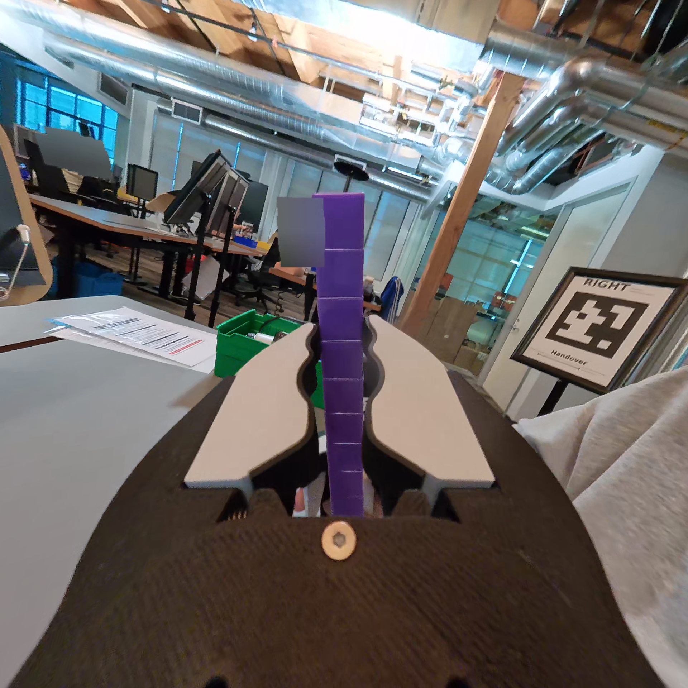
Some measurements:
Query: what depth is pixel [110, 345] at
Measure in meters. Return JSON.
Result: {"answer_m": 0.552}
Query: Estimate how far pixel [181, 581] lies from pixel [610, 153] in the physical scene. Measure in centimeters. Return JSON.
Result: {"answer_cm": 423.1}
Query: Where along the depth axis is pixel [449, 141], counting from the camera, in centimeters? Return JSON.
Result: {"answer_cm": 355.0}
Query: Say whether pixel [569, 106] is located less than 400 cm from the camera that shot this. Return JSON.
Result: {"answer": true}
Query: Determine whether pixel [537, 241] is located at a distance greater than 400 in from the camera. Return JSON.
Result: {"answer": false}
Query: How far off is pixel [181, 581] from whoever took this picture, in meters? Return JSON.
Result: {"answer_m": 0.045}
